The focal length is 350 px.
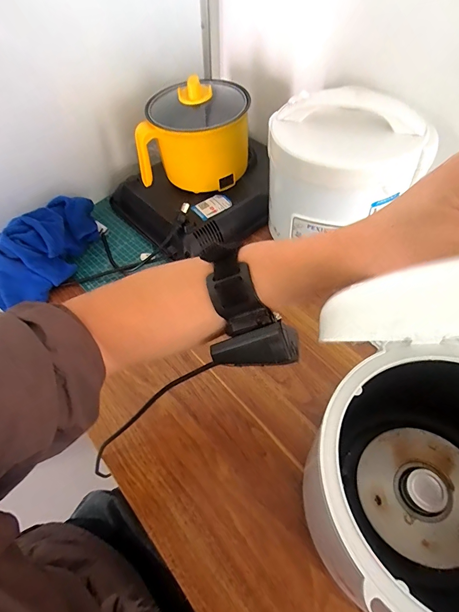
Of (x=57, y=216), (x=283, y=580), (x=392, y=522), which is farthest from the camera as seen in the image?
(x=57, y=216)

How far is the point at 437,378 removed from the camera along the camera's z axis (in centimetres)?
37.0

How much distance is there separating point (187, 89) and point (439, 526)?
2.111ft

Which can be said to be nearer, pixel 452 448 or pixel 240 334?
pixel 240 334

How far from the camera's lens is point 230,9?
0.641 metres

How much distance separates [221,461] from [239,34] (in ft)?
2.412

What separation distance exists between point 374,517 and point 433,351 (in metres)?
0.158

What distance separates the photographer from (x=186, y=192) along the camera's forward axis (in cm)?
66.5

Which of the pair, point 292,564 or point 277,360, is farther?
point 292,564

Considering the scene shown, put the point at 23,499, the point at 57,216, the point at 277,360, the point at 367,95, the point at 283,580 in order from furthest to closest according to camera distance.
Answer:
the point at 23,499, the point at 57,216, the point at 367,95, the point at 283,580, the point at 277,360

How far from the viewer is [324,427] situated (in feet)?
0.872

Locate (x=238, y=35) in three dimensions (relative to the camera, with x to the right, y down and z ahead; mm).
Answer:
(17, -506, 661)

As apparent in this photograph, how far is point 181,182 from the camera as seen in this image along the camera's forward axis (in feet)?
2.088

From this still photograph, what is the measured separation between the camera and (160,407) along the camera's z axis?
46.7cm

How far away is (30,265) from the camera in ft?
1.920

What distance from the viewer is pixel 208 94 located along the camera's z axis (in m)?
0.561

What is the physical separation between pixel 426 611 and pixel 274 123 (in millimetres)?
527

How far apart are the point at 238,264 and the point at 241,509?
0.288 meters

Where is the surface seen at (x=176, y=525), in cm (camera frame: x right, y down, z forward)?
(-5.9, 24.6, 38.6)

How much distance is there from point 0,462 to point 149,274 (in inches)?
6.85

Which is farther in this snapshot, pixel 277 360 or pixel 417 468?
pixel 417 468

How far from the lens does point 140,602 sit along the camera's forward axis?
0.384 meters

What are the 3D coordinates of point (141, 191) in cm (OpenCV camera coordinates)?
(-17.4, -22.5, 69.3)
